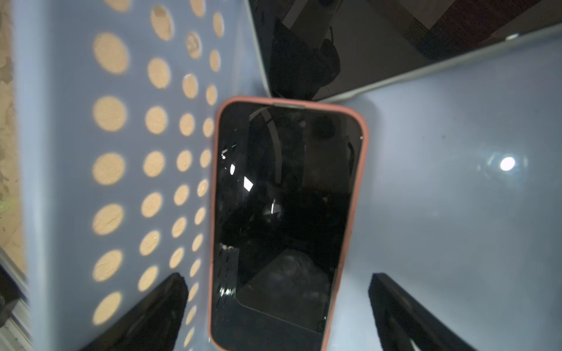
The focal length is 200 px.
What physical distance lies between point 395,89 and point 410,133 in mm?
21

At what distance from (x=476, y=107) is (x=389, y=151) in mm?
39

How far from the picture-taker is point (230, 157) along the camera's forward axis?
0.355ft

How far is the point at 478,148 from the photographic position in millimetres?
91

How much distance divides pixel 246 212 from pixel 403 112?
0.311 ft

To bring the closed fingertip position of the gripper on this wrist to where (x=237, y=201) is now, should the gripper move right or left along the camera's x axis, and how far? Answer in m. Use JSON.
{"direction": "left", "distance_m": 0.024}

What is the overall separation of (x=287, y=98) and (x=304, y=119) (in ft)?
0.056

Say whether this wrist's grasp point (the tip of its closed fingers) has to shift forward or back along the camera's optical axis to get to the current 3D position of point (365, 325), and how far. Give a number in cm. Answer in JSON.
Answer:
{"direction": "forward", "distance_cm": 2.4}

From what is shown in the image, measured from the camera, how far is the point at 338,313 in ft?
0.399

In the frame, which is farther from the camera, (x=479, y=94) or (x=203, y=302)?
(x=203, y=302)

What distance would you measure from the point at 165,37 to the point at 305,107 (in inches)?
2.42

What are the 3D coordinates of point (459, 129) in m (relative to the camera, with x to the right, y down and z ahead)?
(0.085, -0.019, 0.092)

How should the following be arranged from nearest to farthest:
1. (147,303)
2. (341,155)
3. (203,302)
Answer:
(147,303) → (341,155) → (203,302)

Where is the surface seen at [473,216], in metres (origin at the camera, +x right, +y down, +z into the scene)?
(0.097, 0.020, 0.097)

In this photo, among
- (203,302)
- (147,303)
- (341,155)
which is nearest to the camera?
(147,303)

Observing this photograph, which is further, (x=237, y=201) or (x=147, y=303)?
(x=237, y=201)

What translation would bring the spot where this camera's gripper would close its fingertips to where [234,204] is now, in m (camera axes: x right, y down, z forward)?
(-0.025, -0.034, 0.019)

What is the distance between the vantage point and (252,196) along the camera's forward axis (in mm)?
112

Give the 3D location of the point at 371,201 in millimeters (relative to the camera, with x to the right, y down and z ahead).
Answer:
(51, 14, 108)

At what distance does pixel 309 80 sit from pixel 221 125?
51 millimetres

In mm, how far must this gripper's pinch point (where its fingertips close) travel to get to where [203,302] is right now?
58

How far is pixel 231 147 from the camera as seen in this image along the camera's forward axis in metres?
0.107

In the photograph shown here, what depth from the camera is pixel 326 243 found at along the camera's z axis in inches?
4.19

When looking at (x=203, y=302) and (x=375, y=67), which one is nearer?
(x=375, y=67)

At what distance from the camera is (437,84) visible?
0.090 meters

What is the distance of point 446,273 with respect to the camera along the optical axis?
0.105 meters

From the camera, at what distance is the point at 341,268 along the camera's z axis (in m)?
0.106
